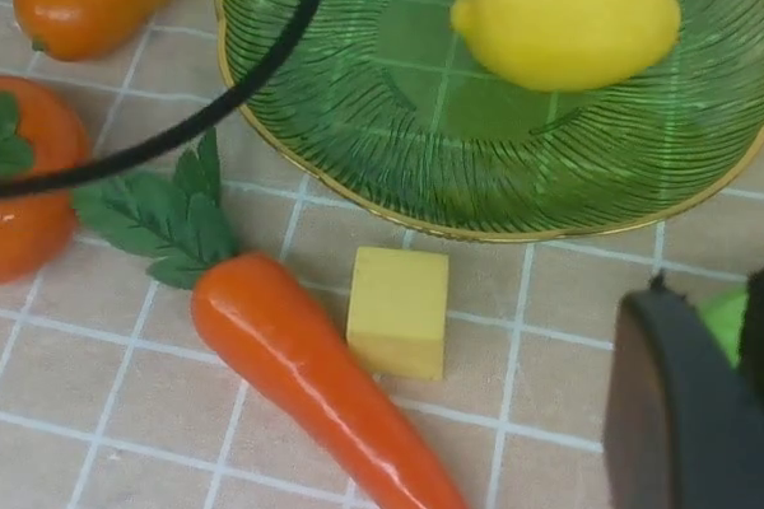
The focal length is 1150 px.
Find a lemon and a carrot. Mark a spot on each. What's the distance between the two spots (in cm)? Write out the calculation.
Lemon: at (568, 14), depth ≈ 45.5 cm
Carrot: at (262, 322), depth ≈ 41.5 cm
Difference in the image plane ≈ 16.6 cm
Depth difference = 45.5 - 41.5 = 4.0 cm
Distance = √(difference in the image plane² + depth difference²) = √(16.6² + 4.0²) = 17.1 cm
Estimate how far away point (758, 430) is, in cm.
8.6
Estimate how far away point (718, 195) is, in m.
0.472
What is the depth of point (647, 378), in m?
0.094
